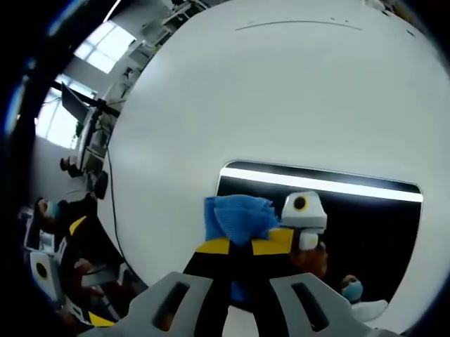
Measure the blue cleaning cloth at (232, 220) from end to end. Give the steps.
Actual size ≈ 5.6 cm
Endpoints: (204, 220), (278, 220)
Size in the image = 278 - 204 = 74 px
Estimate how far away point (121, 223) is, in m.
0.249
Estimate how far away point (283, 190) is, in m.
0.125
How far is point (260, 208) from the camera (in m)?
0.103
